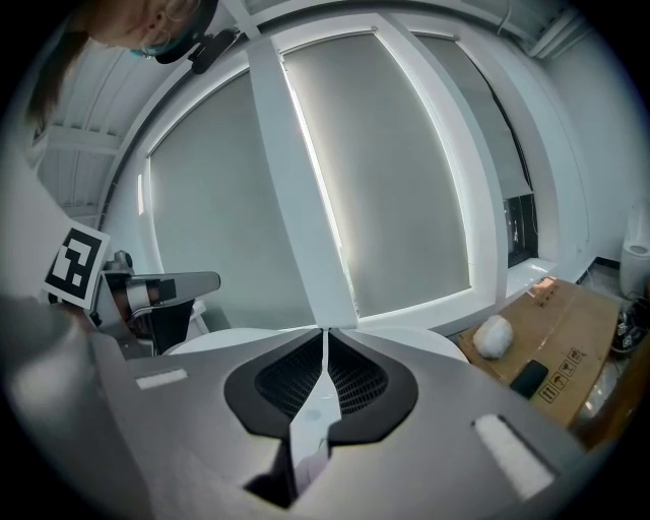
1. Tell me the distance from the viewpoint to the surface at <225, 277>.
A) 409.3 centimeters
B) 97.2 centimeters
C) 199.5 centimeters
B
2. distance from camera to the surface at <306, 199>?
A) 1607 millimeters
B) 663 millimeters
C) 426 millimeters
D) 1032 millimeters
B
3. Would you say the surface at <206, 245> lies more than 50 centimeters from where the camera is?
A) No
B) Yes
B
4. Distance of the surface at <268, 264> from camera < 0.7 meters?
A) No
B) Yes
A
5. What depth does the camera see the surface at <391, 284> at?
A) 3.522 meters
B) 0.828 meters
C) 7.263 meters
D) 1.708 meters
B
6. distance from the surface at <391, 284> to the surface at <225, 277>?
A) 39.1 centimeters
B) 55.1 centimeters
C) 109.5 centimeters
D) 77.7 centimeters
C
